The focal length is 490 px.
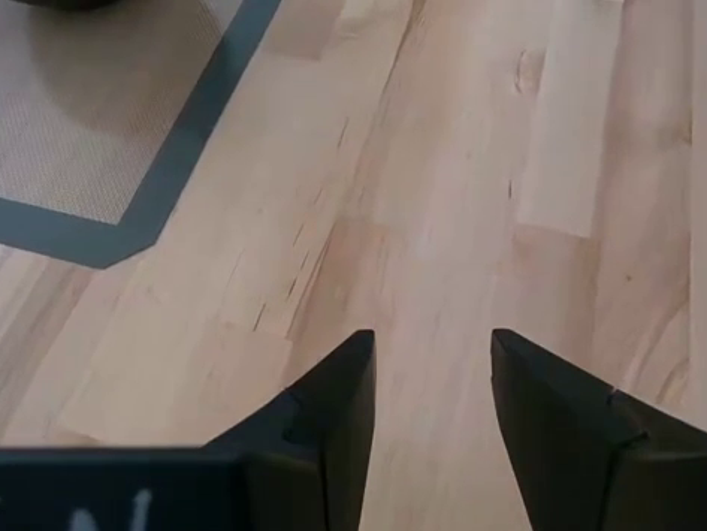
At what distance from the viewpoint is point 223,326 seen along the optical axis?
9.52 inches

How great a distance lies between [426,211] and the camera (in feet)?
0.852

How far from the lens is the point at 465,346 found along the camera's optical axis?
0.228 m

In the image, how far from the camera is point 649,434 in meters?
0.058

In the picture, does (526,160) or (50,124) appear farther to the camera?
(50,124)

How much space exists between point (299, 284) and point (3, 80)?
24.2 cm

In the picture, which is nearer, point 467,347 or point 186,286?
point 467,347

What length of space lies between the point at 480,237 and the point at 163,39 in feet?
0.803

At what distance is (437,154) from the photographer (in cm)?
27.4

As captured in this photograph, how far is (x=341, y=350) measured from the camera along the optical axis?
9.5cm

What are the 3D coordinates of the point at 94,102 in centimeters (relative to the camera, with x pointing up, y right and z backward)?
(10.0, -15.7, -30.9)

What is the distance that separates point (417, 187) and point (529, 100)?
0.093m

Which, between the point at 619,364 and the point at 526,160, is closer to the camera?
the point at 619,364

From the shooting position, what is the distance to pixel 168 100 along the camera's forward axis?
30.5 cm

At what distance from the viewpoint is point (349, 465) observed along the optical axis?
0.245 feet

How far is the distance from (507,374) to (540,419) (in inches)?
0.58

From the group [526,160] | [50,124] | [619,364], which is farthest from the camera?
[50,124]

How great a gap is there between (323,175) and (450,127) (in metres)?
0.080

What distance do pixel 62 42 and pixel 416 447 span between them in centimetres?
33.7

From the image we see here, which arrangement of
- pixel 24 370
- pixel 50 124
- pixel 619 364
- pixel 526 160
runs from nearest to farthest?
pixel 619 364
pixel 24 370
pixel 526 160
pixel 50 124

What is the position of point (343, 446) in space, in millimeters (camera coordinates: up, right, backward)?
(-26, -1, -70)

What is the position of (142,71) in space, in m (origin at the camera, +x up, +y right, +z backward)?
(0.123, -0.132, -0.317)

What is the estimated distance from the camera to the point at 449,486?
203 millimetres
